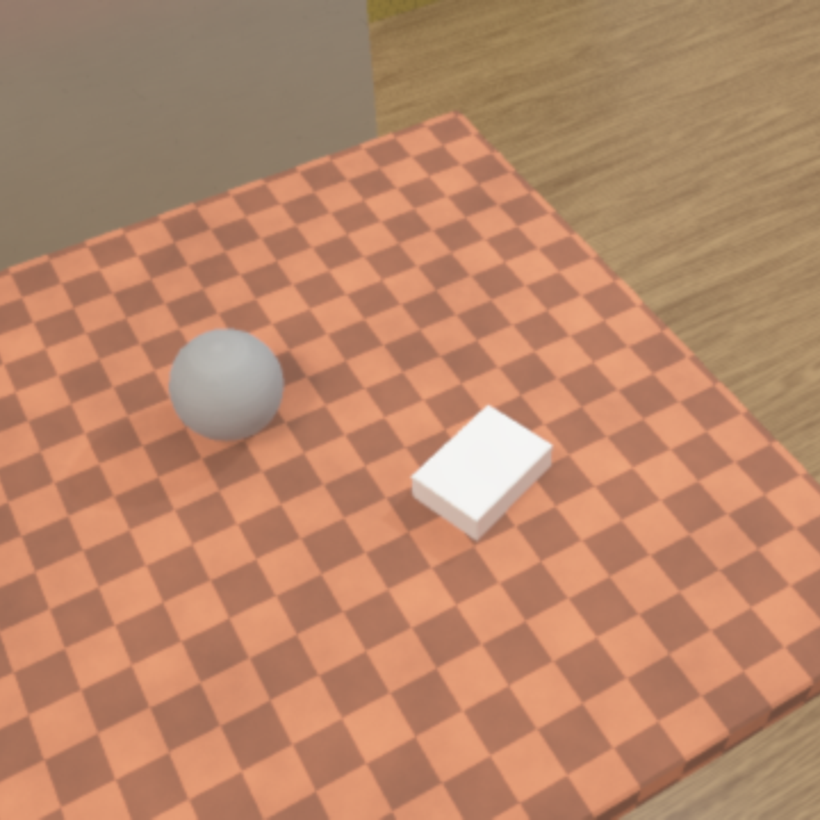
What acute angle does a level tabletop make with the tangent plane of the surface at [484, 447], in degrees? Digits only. 0
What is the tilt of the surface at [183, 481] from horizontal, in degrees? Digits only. 0
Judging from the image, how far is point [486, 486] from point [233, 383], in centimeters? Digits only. 15.4
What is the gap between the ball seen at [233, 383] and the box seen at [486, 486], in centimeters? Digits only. 9.3
